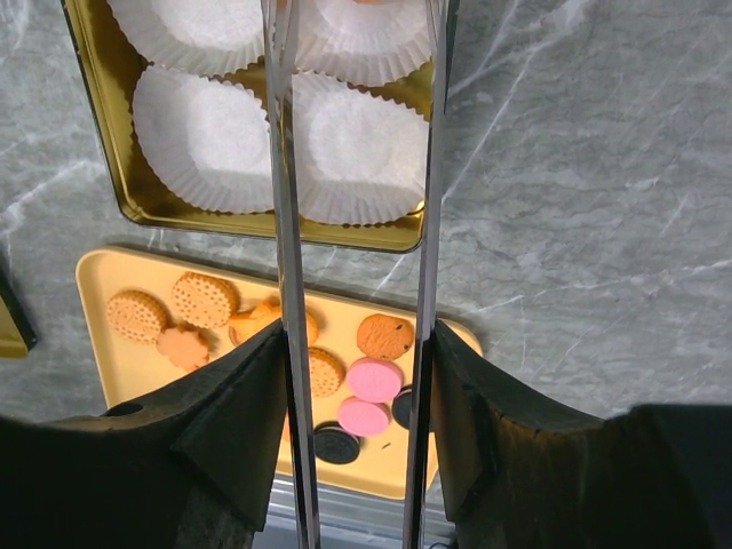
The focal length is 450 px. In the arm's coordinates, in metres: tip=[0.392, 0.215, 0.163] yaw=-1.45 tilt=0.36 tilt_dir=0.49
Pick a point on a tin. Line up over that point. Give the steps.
Tin: pixel (96, 103)
Spot straight below the gripper: (399, 184)
Error right in the image ≈ -0.146 m
Error up in the image ≈ 0.052 m
Image right, in the arm's axes = (cos(yaw), sin(yaw)) = (cos(-1.45), sin(-1.45)) = (0.121, -0.993)
Image up, in the arm's axes = (-sin(yaw), cos(yaw)) = (0.993, 0.121)
Move = error right * image right + error up * image up = -0.146 * (0.121, -0.993) + 0.052 * (0.993, 0.121) = (0.034, 0.151) m
Target = tip + move = (0.392, 0.215) + (0.034, 0.151) = (0.426, 0.366) m
Length of the move = sqrt(0.034^2 + 0.151^2) = 0.155 m
Lined up already (within 0.02 m)? 0.155 >= 0.02, so no
